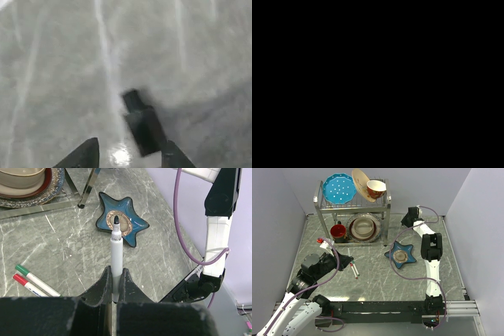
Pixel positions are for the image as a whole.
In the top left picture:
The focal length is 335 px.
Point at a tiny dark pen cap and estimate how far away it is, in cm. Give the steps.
Position in the image: (141, 125)
Edge pixels: (128, 90), (155, 152)
Size in pixels = √((155 - 128)² + (152 - 90)²) = 68 px
Physical size ≈ 3.4 cm
Distance from the camera = focal length × physical size / size in pixels = 335 × 3.4 / 68 = 16.8 cm
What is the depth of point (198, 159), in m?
0.160
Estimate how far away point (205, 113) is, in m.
0.156
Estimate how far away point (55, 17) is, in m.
0.194
